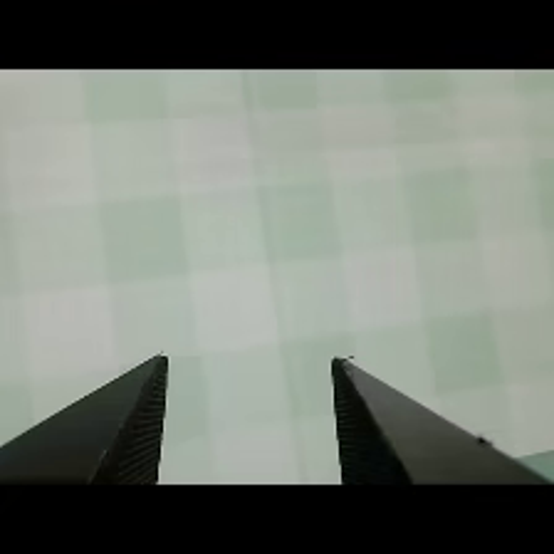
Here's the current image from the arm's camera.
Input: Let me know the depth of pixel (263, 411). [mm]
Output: approx. 286 mm
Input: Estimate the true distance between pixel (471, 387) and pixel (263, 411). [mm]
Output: approx. 111 mm
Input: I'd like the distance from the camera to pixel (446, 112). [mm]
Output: approx. 319 mm
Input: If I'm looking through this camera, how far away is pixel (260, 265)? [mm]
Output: approx. 292 mm
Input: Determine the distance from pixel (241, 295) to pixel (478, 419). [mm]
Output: approx. 140 mm
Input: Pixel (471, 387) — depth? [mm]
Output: approx. 308 mm
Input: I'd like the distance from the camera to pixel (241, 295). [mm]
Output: approx. 289 mm
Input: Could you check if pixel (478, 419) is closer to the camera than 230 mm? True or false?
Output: false
